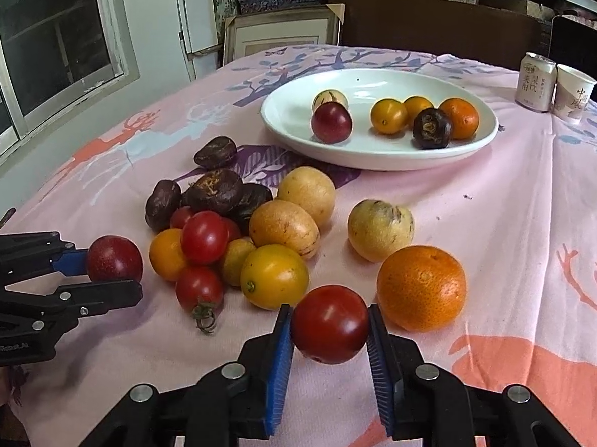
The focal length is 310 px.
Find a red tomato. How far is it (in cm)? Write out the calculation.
Pixel: (331, 324)
Edge pixels: (291, 324), (369, 324)
Span in the image = 369 - 291 = 78 px
Actual span ~ 2.9 cm
Depth = focal length * actual span / span in the image = 310 * 2.9 / 78 = 11.5 cm
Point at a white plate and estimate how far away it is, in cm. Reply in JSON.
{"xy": [368, 155], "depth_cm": 22.6}
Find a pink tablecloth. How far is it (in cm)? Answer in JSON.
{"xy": [554, 220], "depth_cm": 20.8}
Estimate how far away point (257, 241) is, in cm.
17.9
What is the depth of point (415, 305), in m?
0.140
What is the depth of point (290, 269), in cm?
15.9
